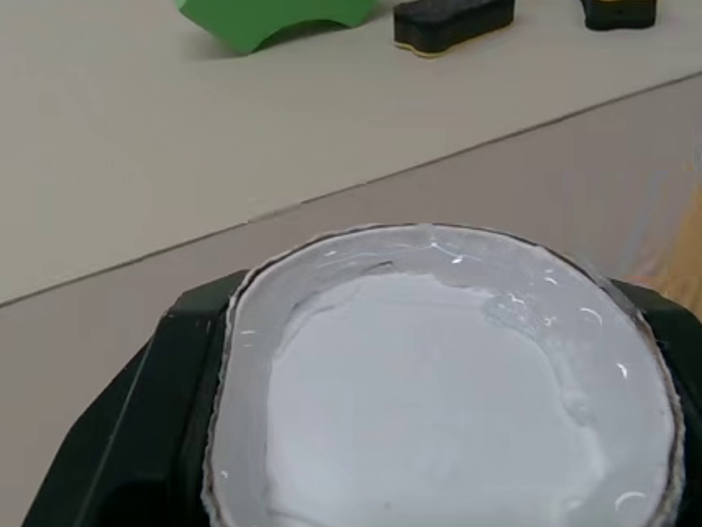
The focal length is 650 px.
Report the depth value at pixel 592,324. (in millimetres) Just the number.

70

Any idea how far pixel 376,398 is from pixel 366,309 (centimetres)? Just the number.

1.2

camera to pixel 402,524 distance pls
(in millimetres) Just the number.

58

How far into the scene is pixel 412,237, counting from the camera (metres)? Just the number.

0.081

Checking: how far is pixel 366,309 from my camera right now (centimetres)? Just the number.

7.5

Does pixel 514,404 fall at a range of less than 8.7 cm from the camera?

yes

